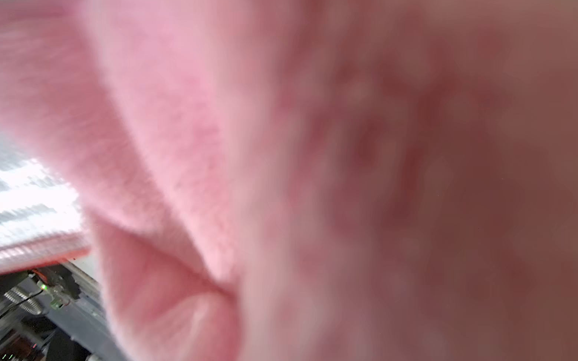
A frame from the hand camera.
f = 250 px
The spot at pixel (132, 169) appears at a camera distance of 0.059 metres.
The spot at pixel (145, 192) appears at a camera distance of 0.061 metres.
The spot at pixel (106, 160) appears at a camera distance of 0.057 metres.
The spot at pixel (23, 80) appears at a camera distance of 0.052 metres.
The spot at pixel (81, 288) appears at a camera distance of 0.312 metres.
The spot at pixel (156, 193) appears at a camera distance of 0.061 metres.
